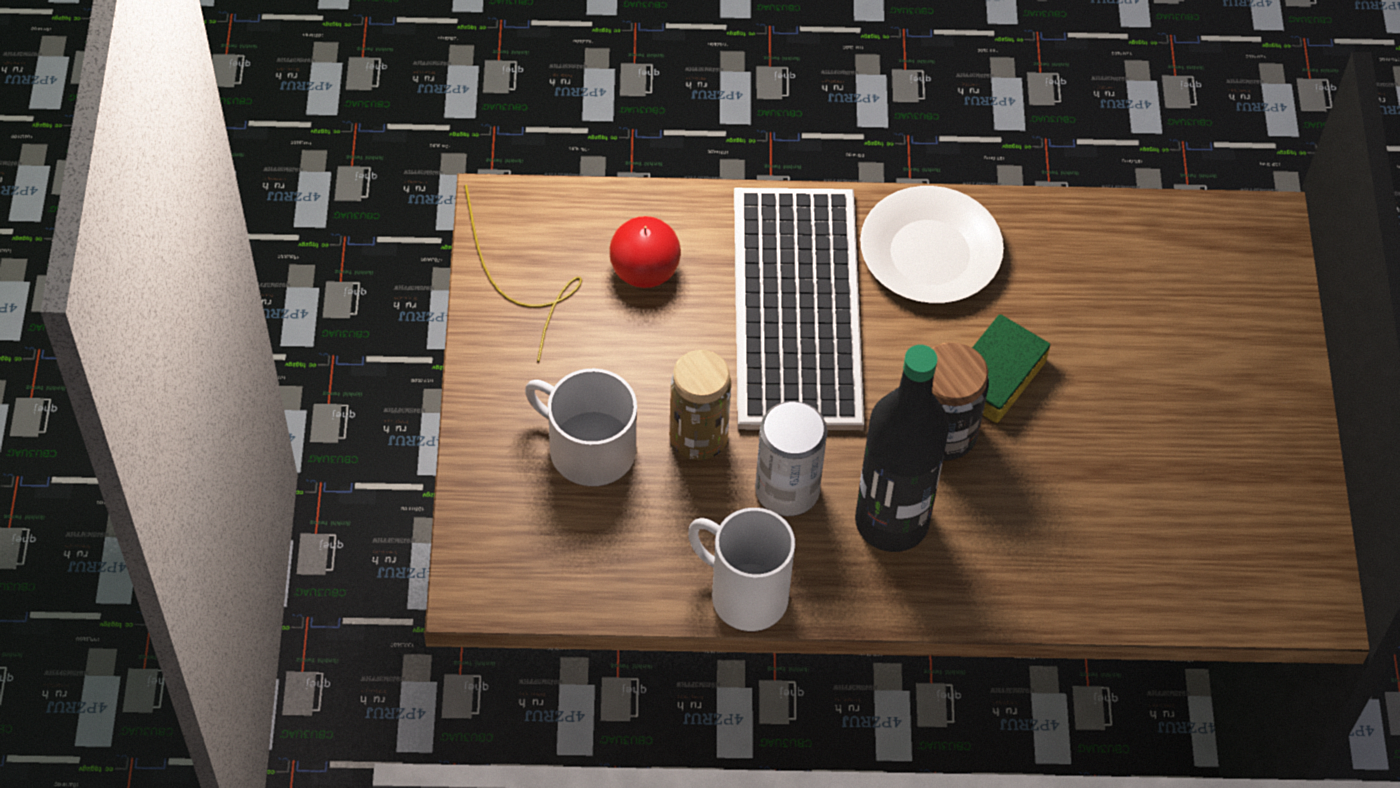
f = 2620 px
Compared with pixel (834, 263), is pixel (501, 169) closer to the camera? (yes/no)
=> no
distance from camera to pixel (975, 377)? Roughly is fine.
=> 2.6 metres
i need the depth for the can near (790, 458)
Roughly is fine.
=> 2.6 metres
The sponge near (1009, 363) and the jar near (700, 405): distance? Roughly is fine.
=> 0.3 metres
Does the gap between the lens and pixel (810, 233) exceed 6 metres? (yes/no)
=> no
Work out how far the jar near (700, 405) is from the camera's viewpoint. Roughly is fine.
=> 2.6 metres
Compare pixel (724, 370) with pixel (426, 399): which one is closer to the camera?
=> pixel (724, 370)
